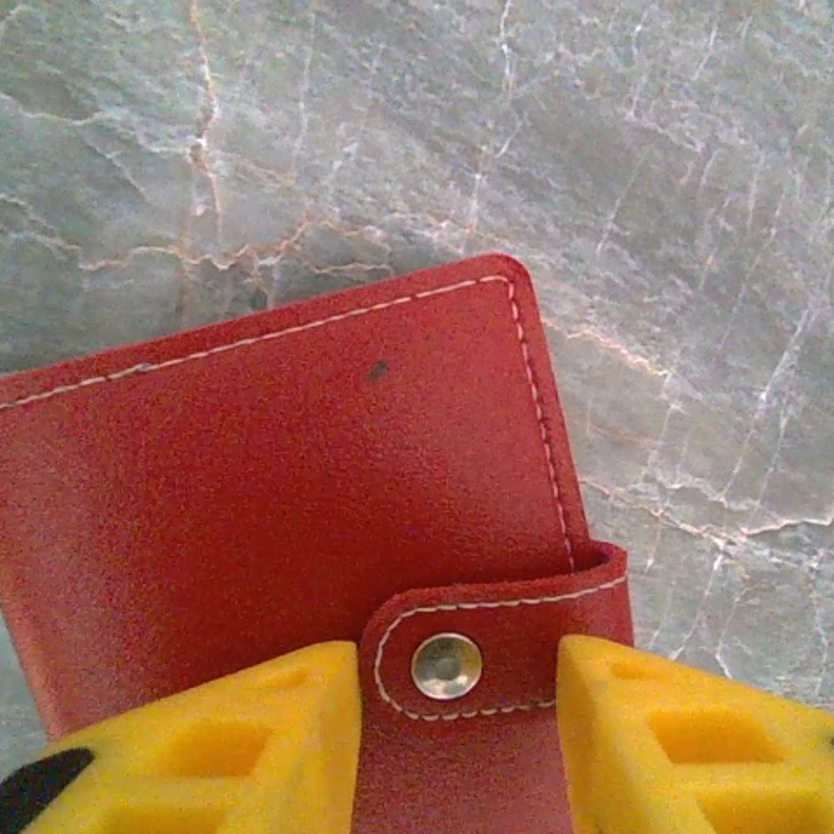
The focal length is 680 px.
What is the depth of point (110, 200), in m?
0.091
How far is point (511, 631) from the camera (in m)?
0.089
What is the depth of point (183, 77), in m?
0.090
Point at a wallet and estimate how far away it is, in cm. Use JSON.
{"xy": [205, 503], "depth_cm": 8.5}
